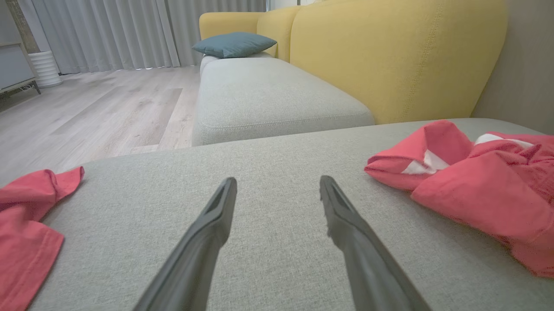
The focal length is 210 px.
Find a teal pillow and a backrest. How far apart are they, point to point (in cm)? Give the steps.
Teal pillow: at (235, 44), depth ≈ 148.2 cm
Backrest: at (404, 52), depth ≈ 57.7 cm
Gap in the image plane ≈ 84.4 cm
Depth gap = 148.2 - 57.7 = 90.5 cm
Straight-line distance = √(gap in the image plane² + depth gap²) = √(84.4² + 90.5²) = 123.7 cm
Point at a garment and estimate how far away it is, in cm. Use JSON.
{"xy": [481, 182], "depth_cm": 18.1}
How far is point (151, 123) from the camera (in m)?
1.40
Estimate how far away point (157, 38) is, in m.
2.98
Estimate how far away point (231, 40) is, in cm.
151.5
